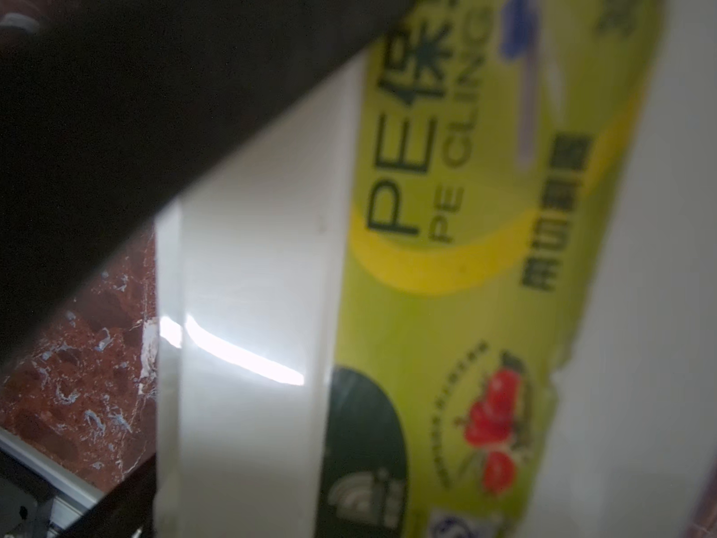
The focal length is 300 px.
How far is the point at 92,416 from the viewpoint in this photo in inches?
7.07

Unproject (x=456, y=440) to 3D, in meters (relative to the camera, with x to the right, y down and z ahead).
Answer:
(0.015, 0.024, 0.047)

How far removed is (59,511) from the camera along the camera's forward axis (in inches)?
7.79

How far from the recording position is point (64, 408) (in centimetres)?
18.2

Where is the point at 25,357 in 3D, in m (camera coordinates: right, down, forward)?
(-0.210, 0.052, 0.180)

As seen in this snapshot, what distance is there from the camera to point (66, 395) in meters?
0.180

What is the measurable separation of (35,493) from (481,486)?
29.5 centimetres

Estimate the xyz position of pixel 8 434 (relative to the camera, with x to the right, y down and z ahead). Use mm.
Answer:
(-240, 106, 194)

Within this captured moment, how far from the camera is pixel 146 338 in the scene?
0.162m

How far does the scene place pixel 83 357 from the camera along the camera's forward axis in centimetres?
17.2

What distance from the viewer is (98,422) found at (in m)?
0.179

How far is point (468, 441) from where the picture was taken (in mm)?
47

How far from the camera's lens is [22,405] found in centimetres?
18.8
